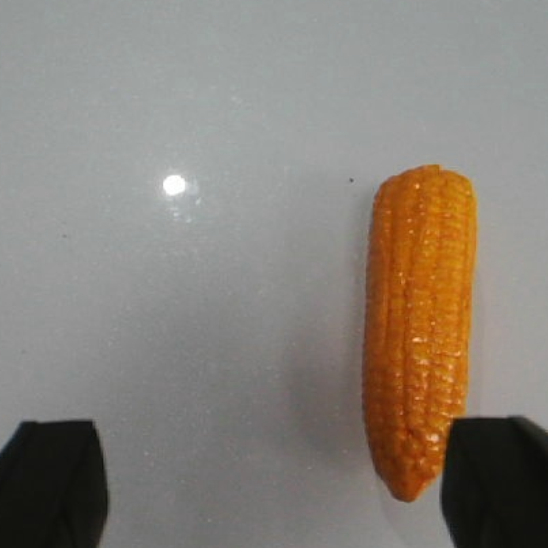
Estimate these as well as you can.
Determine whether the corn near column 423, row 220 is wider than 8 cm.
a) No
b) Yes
a
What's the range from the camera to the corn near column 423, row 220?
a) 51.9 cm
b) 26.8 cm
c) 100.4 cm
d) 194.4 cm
b
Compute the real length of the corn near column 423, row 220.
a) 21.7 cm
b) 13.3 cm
b
